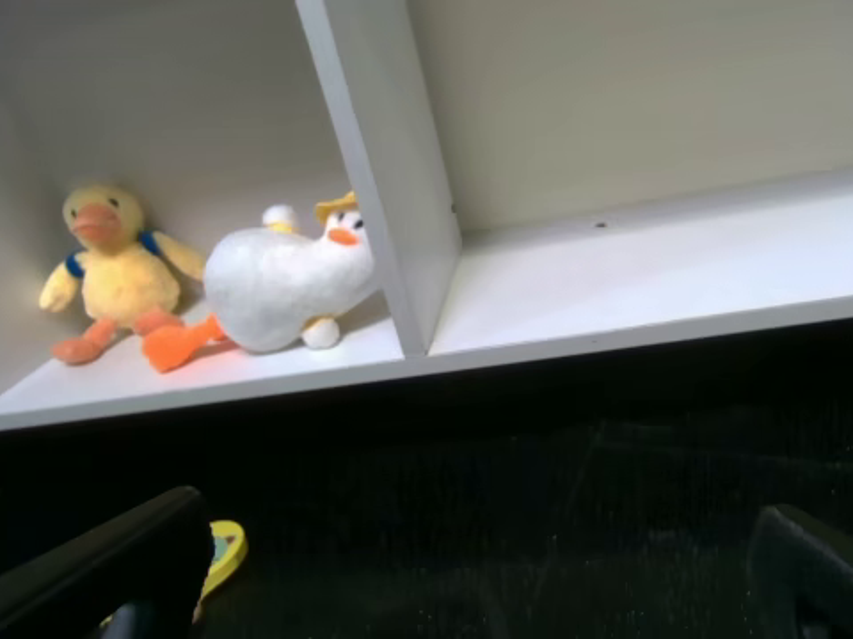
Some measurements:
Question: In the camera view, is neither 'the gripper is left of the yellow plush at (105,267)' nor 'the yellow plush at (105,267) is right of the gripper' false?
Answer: no

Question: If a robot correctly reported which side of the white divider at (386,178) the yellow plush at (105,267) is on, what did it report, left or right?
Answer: left

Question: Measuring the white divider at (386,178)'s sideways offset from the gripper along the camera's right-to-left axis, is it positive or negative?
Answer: positive

